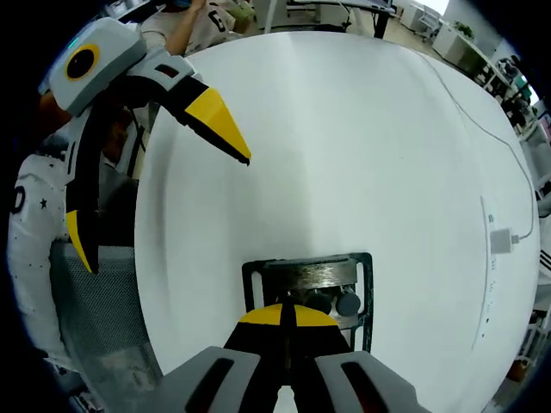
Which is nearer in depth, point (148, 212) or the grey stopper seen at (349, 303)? the grey stopper seen at (349, 303)
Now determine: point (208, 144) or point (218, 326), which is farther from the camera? point (208, 144)
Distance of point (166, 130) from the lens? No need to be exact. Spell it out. twenty-three centimetres
